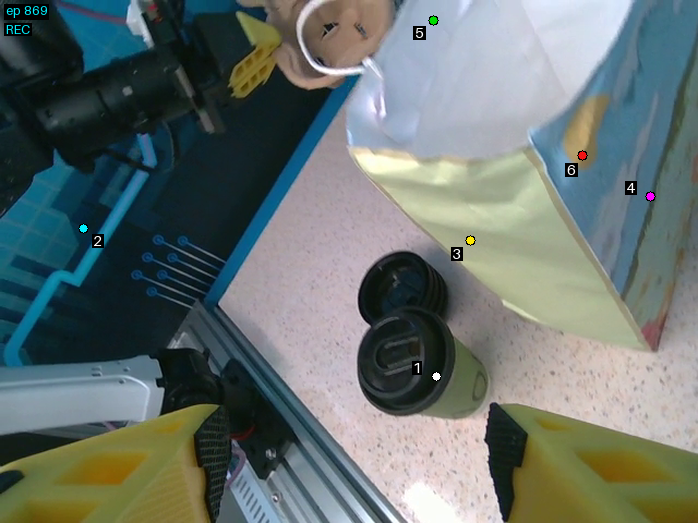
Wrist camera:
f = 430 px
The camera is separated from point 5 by 10.8 in.
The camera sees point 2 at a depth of 27.0 in.
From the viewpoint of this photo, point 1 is 12.4 in away.
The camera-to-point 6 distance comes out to 7.0 in.
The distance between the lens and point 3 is 10.4 in.
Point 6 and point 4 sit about 4.3 in from each other.
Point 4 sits 9.8 in from the camera.
